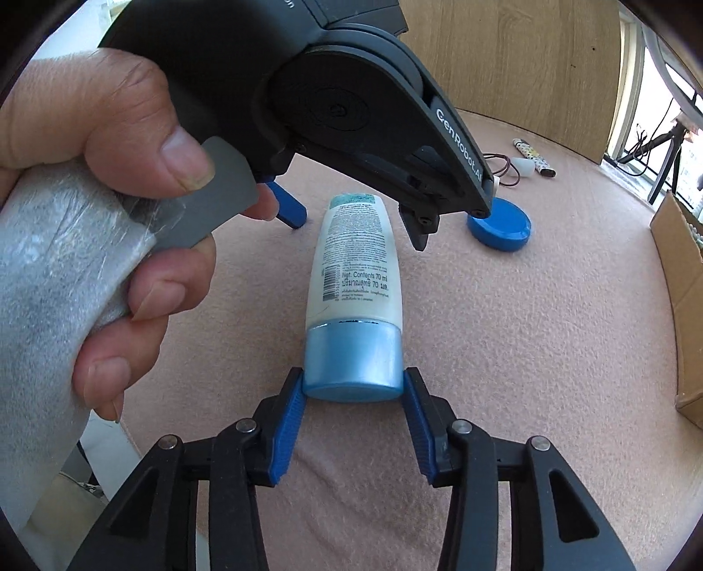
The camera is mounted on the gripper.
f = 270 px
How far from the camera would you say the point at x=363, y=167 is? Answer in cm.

8.8

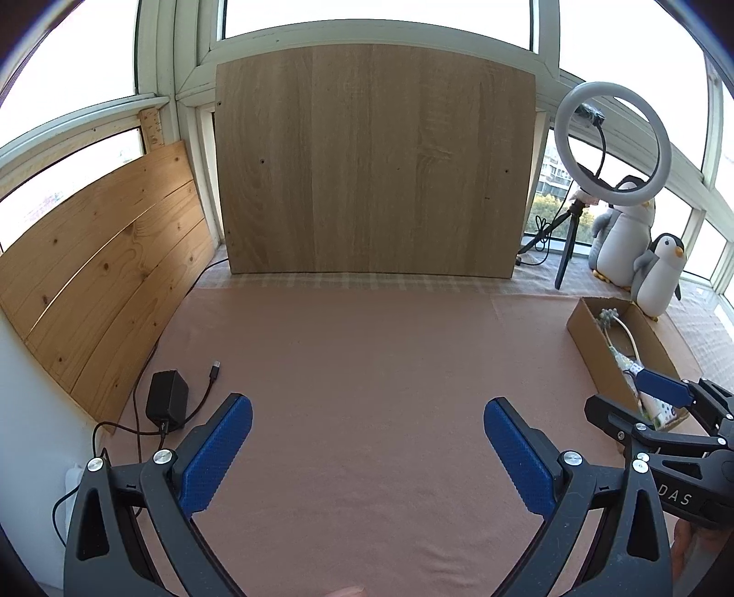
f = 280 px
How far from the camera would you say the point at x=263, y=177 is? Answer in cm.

42.5

